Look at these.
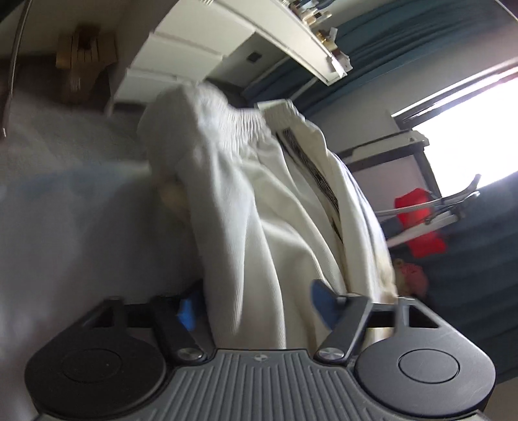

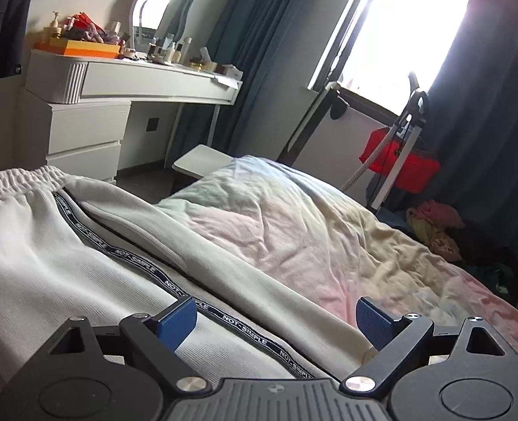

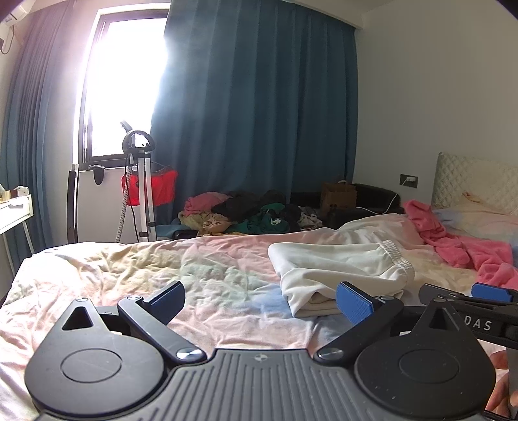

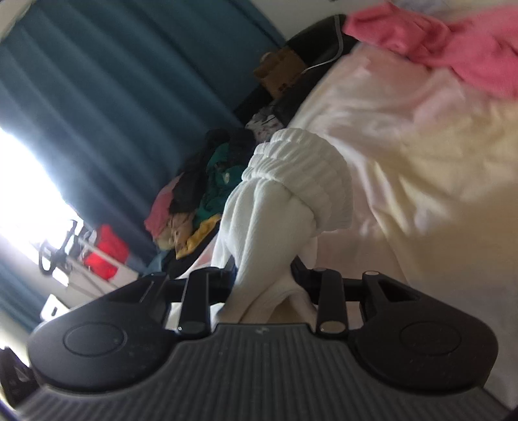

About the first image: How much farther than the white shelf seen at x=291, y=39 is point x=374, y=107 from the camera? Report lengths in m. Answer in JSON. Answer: {"estimate_m": 0.56}
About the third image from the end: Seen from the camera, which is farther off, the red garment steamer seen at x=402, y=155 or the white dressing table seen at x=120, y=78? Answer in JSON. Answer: {"estimate": "red garment steamer"}
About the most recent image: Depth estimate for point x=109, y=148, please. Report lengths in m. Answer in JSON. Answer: {"estimate_m": 1.25}
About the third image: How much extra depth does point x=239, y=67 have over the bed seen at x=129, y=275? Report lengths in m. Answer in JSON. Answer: {"estimate_m": 1.00}
